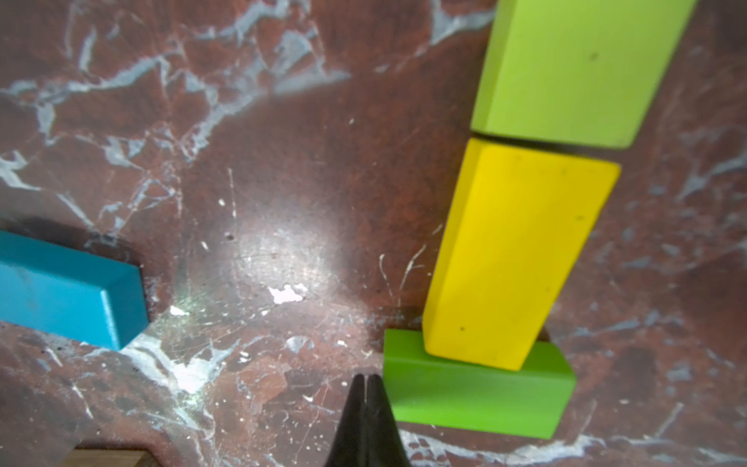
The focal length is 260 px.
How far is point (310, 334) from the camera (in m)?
0.107
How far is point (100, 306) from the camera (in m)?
0.093
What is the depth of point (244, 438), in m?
0.141
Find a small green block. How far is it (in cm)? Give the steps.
Position in the image: (477, 388)
Edge pixels: (383, 376), (572, 392)
Size in pixels = √((572 − 383)² + (392 − 376)²) = 190 px
Actual size ≈ 6.0 cm
Depth = focal length × actual size / size in pixels = 260 × 6.0 / 190 = 8.2 cm
